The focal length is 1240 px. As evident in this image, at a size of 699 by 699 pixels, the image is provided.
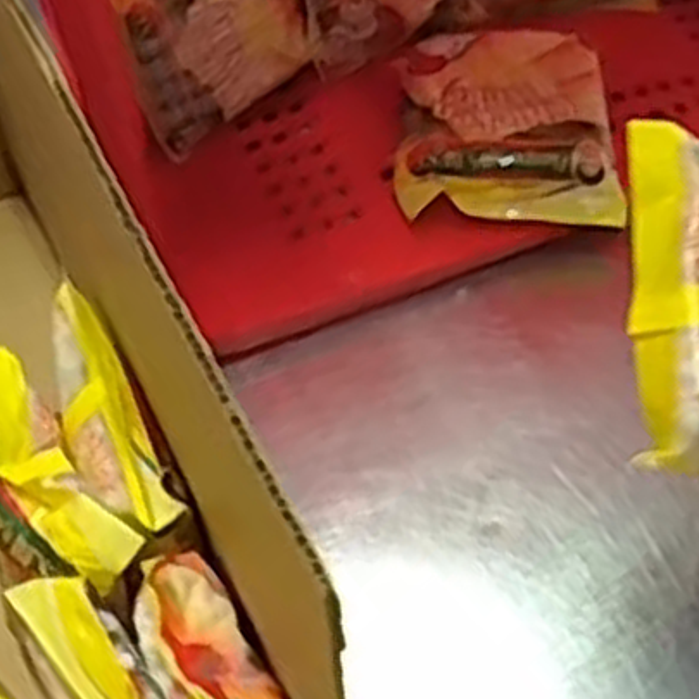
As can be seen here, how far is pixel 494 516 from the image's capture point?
616 mm

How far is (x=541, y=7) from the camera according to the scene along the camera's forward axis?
2.494 ft

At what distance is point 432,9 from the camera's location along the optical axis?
759 millimetres

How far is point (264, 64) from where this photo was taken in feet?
2.363

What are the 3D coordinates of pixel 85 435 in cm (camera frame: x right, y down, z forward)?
(-10.7, 3.4, 52.3)

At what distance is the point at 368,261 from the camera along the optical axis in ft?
2.246

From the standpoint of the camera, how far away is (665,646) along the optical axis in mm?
575

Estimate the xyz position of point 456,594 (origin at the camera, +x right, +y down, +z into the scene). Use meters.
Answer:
(0.052, 0.116, 0.599)

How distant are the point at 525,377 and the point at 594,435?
0.051 m

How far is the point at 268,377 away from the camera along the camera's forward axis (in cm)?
65.8

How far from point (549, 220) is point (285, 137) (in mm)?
174

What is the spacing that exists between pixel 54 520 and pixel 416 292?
0.846 feet

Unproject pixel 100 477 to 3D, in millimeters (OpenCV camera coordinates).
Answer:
(-98, 50, 510)

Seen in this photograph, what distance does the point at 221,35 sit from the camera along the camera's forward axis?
686 millimetres

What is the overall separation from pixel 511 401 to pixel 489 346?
0.124 ft

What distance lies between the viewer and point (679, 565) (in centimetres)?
59.6
